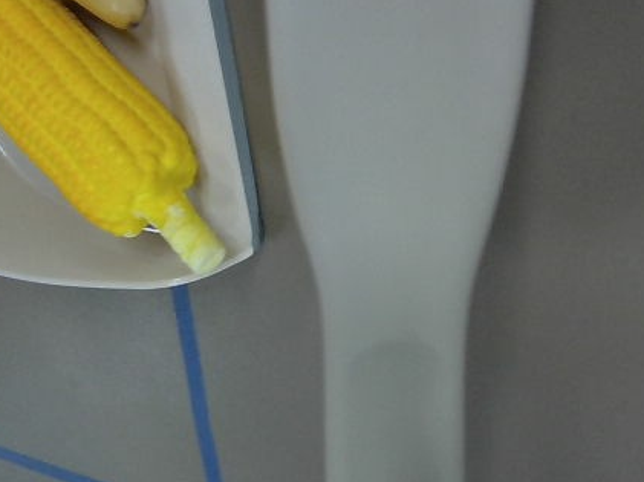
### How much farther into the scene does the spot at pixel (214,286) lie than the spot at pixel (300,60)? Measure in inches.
The spot at pixel (214,286) sits deeper in the scene than the spot at pixel (300,60), by 7.2 in.

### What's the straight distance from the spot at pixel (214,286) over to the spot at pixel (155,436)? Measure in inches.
Measured point to point, the spot at pixel (214,286) and the spot at pixel (155,436) are 4.2 in apart.

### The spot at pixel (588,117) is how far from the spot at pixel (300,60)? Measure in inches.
Between the spot at pixel (300,60) and the spot at pixel (588,117), the distance is 4.6 in.

